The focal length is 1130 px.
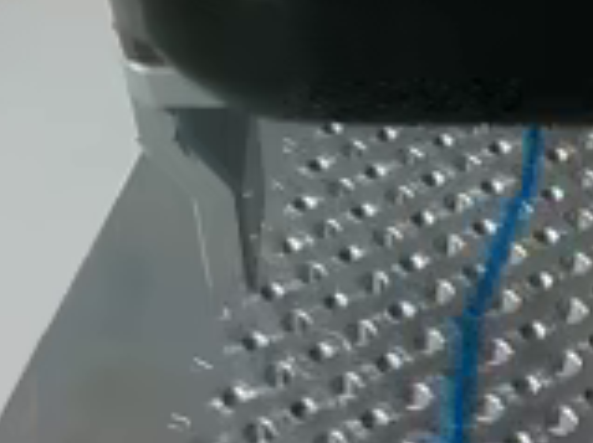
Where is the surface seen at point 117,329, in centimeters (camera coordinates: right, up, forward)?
(-5.3, -3.2, 34.3)

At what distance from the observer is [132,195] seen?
0.383 m

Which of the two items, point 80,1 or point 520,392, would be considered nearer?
point 520,392

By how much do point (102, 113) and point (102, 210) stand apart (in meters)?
0.175

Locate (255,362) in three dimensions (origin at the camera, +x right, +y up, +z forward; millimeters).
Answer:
(-12, -41, 330)

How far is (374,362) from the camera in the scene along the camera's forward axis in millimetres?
328

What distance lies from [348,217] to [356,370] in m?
0.062

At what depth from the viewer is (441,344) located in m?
0.332

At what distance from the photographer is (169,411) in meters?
0.320

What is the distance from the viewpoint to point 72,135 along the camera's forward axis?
4.924 ft

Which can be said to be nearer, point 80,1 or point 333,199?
point 333,199

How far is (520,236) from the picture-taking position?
1.181 feet

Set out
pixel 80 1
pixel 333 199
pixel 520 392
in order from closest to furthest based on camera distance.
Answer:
pixel 520 392 → pixel 333 199 → pixel 80 1

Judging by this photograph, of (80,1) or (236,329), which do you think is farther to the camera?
(80,1)

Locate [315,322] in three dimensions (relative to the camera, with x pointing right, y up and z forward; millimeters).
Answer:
(6, -30, 340)

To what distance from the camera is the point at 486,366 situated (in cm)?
32.4

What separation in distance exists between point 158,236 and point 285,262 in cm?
4.3

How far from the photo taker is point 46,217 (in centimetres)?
141.0

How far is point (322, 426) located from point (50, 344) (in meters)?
0.086

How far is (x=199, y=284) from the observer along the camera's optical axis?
0.353 meters

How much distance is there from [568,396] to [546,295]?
0.037m

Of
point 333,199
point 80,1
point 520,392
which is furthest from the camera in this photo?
point 80,1

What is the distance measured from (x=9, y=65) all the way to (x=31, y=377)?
52.80 inches
